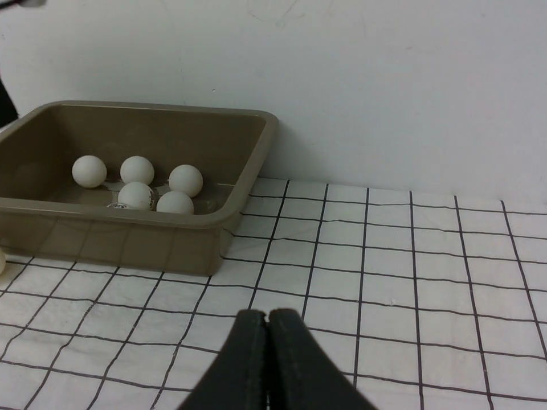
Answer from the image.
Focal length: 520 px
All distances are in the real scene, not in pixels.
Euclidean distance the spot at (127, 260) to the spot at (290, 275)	160 mm
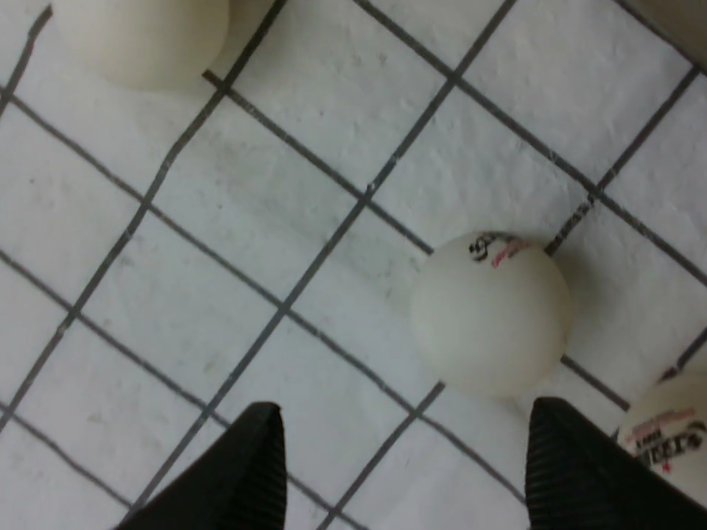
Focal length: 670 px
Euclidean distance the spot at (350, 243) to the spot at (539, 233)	52 mm
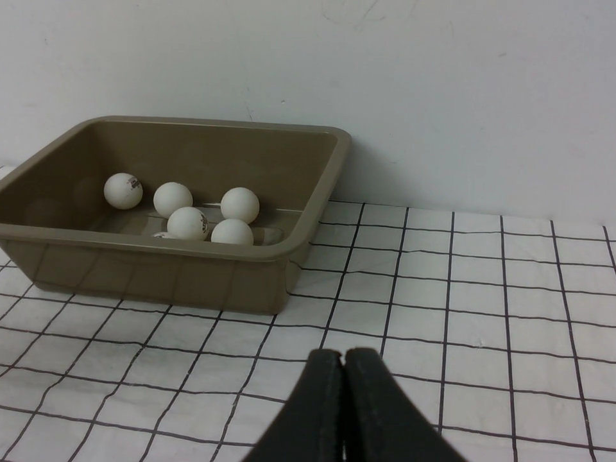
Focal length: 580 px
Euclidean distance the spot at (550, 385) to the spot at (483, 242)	184 mm
